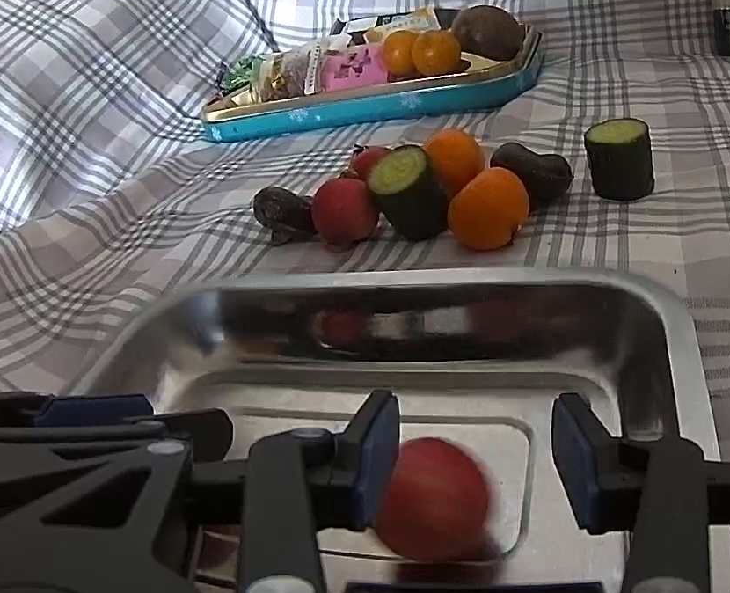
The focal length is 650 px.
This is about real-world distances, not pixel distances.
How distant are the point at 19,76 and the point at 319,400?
1.451 feet

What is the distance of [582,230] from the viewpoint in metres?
0.32

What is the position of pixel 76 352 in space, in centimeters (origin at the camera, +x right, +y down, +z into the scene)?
(-15.9, 3.2, 33.5)

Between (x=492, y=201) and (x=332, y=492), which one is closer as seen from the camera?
(x=332, y=492)

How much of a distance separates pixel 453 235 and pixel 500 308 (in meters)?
0.07

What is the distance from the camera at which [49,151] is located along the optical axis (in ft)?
1.74

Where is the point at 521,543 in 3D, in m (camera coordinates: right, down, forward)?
(0.048, 0.081, 0.199)

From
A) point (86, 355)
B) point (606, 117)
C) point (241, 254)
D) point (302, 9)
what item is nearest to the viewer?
point (86, 355)

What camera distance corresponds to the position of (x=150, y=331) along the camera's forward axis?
0.32 meters

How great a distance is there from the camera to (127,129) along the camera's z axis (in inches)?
23.28

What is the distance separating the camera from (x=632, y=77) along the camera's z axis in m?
0.48

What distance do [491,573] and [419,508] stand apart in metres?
0.04

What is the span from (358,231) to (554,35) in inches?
16.04

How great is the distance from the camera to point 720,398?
207 millimetres

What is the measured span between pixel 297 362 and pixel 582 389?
0.441 ft

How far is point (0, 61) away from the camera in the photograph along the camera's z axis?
50.5 centimetres

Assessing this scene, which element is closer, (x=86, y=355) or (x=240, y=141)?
(x=86, y=355)

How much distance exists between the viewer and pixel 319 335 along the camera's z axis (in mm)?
309

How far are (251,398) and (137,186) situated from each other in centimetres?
26.0

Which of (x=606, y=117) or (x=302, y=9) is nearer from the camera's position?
(x=606, y=117)

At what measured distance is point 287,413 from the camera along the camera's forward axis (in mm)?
287

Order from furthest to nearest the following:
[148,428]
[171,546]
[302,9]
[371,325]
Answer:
1. [302,9]
2. [371,325]
3. [148,428]
4. [171,546]

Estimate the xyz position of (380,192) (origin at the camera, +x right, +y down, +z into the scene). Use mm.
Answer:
(7, -53, 332)
